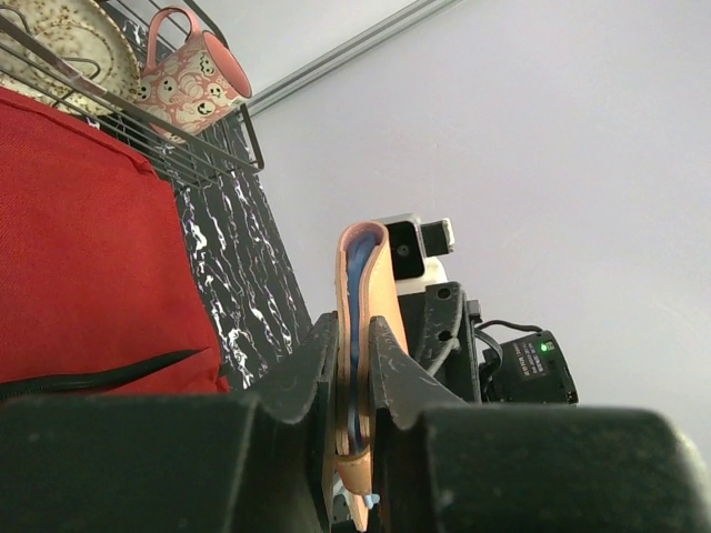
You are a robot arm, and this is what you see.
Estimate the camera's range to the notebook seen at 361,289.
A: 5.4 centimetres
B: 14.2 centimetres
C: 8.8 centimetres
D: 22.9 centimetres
B: 14.2 centimetres
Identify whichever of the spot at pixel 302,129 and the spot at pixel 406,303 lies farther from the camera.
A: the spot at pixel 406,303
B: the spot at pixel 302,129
B: the spot at pixel 302,129
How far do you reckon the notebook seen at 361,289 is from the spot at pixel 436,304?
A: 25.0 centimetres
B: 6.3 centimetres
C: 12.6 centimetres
C: 12.6 centimetres
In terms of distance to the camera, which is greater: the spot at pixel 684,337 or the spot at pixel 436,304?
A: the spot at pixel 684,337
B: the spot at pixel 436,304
A: the spot at pixel 684,337
